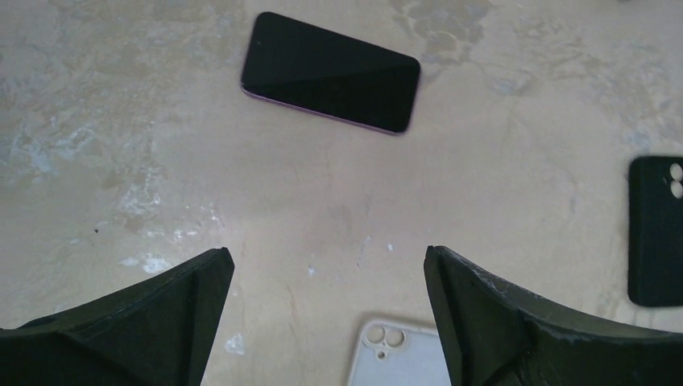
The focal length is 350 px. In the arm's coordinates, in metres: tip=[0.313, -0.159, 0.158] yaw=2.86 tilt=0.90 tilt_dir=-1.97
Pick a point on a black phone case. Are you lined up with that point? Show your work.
Black phone case: at (656, 207)
Going straight down, the gripper lands at: (310, 236)
Gap right in the picture ≈ 0.342 m
Gap up in the picture ≈ 0.029 m
Picture right, in the arm's axes = (cos(yaw), sin(yaw)) = (cos(2.86), sin(2.86)) = (-0.961, 0.278)
Picture up, in the arm's axes = (-sin(yaw), cos(yaw)) = (-0.278, -0.961)
Move = gap right · picture right + gap up · picture up = 0.342 · (-0.961, 0.278) + 0.029 · (-0.278, -0.961) = (-0.337, 0.067) m
New position = tip + move = (0.313, -0.159) + (-0.337, 0.067) = (-0.024, -0.092) m
Length of the move = √((-0.337)² + 0.067²) = 0.344 m
Lined up (within 0.02 m)? 0.344 ≥ 0.02, so no
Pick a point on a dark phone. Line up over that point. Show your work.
Dark phone: at (319, 71)
Going straight down, the gripper lands at: (310, 236)
Gap right in the picture ≈ 0.005 m
Gap up in the picture ≈ 0.138 m
Picture right, in the arm's axes = (cos(yaw), sin(yaw)) = (cos(2.86), sin(2.86)) = (-0.961, 0.278)
Picture up, in the arm's axes = (-sin(yaw), cos(yaw)) = (-0.278, -0.961)
Move = gap right · picture right + gap up · picture up = 0.005 · (-0.961, 0.278) + 0.138 · (-0.278, -0.961) = (-0.043, -0.131) m
New position = tip + move = (0.313, -0.159) + (-0.043, -0.131) = (0.270, -0.290) m
Length of the move = √((-0.043)² + (-0.131)²) = 0.138 m
Lined up before moving (within 0.02 m)? 0.138 ≥ 0.02, so no
